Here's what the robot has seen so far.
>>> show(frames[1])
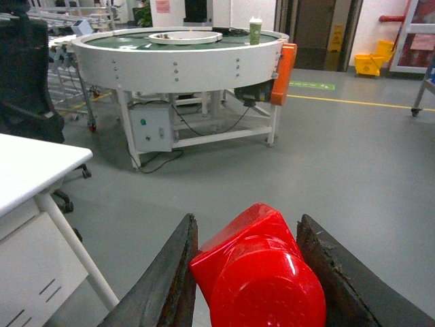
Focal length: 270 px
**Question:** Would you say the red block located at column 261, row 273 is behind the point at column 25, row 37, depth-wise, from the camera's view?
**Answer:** Nope

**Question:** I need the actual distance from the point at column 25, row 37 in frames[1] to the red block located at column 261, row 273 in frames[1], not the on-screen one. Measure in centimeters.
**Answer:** Roughly 171.3 centimetres.

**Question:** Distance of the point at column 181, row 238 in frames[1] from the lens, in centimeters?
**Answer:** 8.2 centimetres.

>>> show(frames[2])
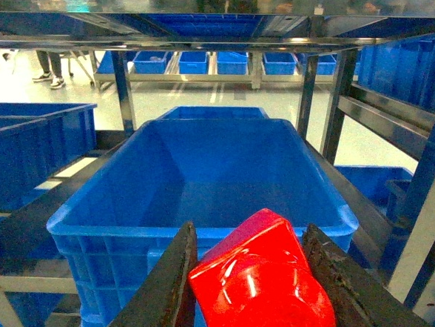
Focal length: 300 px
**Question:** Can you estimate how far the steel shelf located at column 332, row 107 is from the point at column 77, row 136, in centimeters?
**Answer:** Looks like 88.8 centimetres.

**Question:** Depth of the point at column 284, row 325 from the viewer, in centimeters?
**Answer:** It's about 6.6 centimetres away.

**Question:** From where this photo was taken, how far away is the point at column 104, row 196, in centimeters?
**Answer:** It's about 41.9 centimetres away.

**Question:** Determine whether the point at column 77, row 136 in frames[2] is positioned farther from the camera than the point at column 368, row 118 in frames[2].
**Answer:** Yep

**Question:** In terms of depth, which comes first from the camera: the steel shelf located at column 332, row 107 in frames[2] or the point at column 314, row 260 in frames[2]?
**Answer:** Should be the point at column 314, row 260 in frames[2].

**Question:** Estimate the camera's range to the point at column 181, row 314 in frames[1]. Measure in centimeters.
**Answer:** Close to 7.6 centimetres.

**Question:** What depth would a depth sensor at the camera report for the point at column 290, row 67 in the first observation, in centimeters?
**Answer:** The depth is 197.1 centimetres.

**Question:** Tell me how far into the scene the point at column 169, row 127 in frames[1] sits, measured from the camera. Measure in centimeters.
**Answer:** I'd say 185.5 centimetres.

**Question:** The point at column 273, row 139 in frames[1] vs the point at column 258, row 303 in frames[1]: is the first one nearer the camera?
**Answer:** Nope

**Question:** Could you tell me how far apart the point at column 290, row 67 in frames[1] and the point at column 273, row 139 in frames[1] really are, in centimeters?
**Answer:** 61.2 centimetres or so.

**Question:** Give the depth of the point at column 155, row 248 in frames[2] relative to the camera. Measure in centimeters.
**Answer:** Around 29.6 centimetres.

